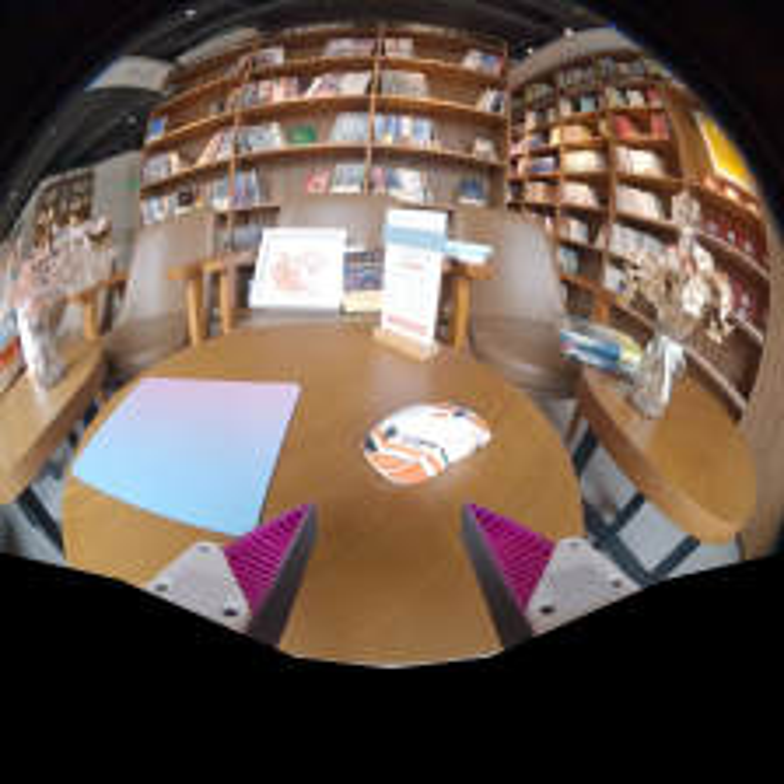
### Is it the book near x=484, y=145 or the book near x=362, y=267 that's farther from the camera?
the book near x=484, y=145

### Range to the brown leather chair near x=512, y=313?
102.2 cm

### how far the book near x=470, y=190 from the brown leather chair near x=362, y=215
114.8 cm

